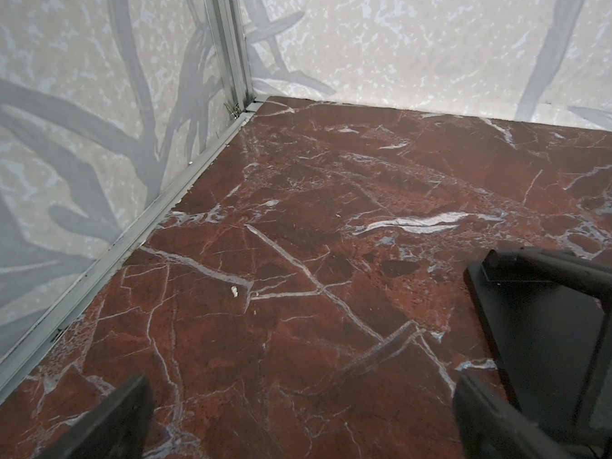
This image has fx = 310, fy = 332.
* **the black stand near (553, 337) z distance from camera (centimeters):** 18.5
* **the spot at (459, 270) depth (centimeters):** 22.4
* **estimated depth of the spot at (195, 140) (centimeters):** 42.2
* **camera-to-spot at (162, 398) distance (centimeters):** 17.9
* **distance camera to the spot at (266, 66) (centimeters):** 44.6
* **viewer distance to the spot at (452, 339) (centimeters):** 19.3
